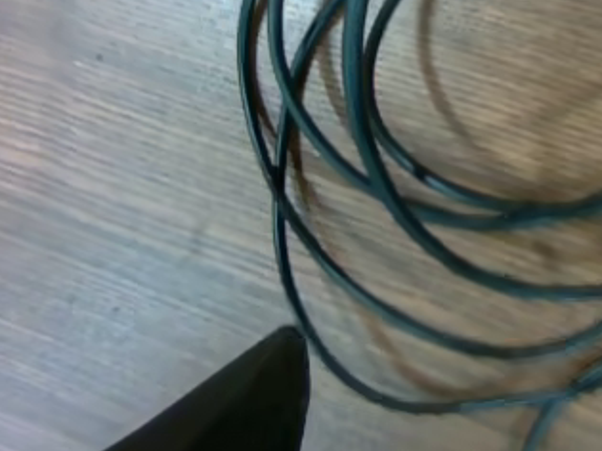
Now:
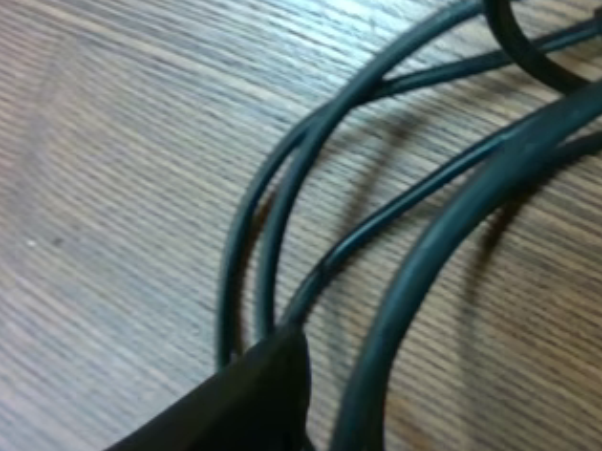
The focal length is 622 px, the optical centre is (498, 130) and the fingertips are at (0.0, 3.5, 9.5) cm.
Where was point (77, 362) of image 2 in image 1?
[135, 145]
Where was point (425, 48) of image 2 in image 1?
out of view
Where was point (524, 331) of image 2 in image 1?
[465, 44]
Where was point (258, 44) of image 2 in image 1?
out of view
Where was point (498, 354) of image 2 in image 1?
[449, 64]
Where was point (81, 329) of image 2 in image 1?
[133, 120]
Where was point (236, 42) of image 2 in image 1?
out of view
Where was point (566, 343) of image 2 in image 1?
[494, 46]
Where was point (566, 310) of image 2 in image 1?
[492, 23]
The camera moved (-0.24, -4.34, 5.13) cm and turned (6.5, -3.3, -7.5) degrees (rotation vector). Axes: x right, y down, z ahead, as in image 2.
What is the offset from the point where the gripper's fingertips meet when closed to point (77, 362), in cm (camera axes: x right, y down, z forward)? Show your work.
Match in image 1: (135, 145)
Lens distortion: small
Corrected for the turn = (135, 145) rotated by (-6.5, 3.3, 7.5) degrees = (176, 170)
Shift in y = 170 - 362 = -192 px
Pixels from centre = 170 - 130 = 40 px
Depth = (focal length × move down - pixels from centre × move ahead) / shift = (622 × (-4.34) - 40 × 5.13) / (-192) = (-2699.48 - 205.2) / (-192) = -2904.68 / (-192) = 15.1 cm
Right of the camera ≈ -10.4 cm
Down from the camera ≈ 5.7 cm
Offset = (right, down, depth) - fingertips = (-10.4, 5.7, 15.1) - (0.0, 3.5, 9.5) = (-10.4, 2.2, 5.6) cm
If I closed now, would that point be between the fingertips? no
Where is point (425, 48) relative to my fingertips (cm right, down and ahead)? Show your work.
Match in image 1: out of view, so can't triangulate
Depth by eye ≈ 12.9 cm
Right of the camera = (x - centre x) × depth / focal length = (425 - 498) × 12.9 / 622 = -1.5 cm
Down from the camera = (y - centre y) × depth / focal length = (48 - 130) × 12.9 / 622 = -1.7 cm
Offset = (right, down, depth) - fingertips = (-1.5, -1.7, 12.9) - (0.0, 3.5, 9.5) = (-1.5, -5.2, 3.4) cm
If I closed now, would that point be between the fingertips? no
